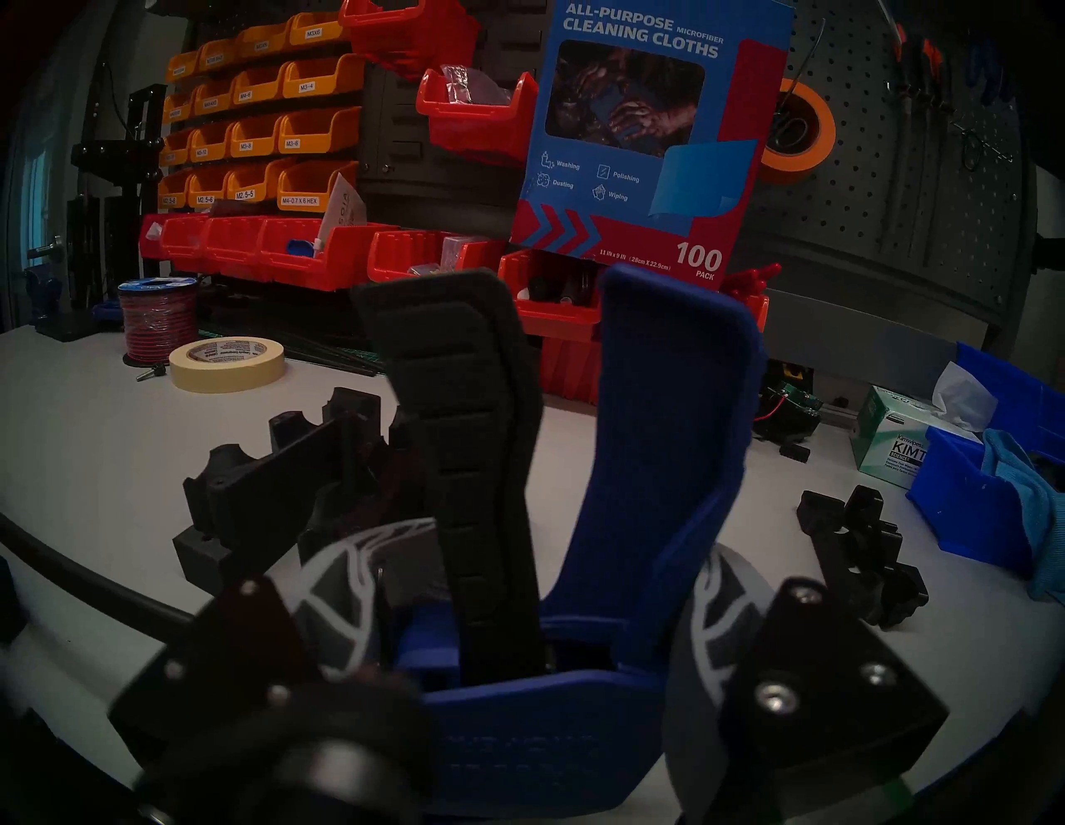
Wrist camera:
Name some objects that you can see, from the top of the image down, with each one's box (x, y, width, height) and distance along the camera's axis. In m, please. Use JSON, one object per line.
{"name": "red plastic bin", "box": [338, 0, 142, 80], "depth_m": 0.353}
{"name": "orange plastic bin", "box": [283, 54, 81, 44], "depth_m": 0.438}
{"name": "red plastic bin", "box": [416, 69, 122, 99], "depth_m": 0.365}
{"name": "orange tape roll", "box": [759, 78, 77, 107], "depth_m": 0.381}
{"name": "orange plastic bin", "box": [278, 107, 83, 47], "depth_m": 0.508}
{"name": "orange plastic bin", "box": [277, 160, 80, 52], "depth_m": 0.539}
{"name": "red plastic bin", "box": [159, 213, 58, 61], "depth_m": 0.470}
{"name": "red plastic bin", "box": [203, 216, 63, 65], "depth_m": 0.468}
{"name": "red plastic bin", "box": [258, 218, 139, 73], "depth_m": 0.444}
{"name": "red plastic bin", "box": [367, 230, 140, 52], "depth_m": 0.422}
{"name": "red plastic bin", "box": [498, 249, 103, 93], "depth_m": 0.376}
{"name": "black plastic bracket", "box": [355, 270, 190, 415], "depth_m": 0.077}
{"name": "red wire spool", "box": [118, 277, 80, 89], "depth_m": 0.377}
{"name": "beige masking tape roll", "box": [169, 336, 116, 57], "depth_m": 0.360}
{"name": "green white tissue box", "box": [851, 386, 128, 103], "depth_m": 0.368}
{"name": "black plastic bracket", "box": [797, 485, 131, 144], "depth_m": 0.235}

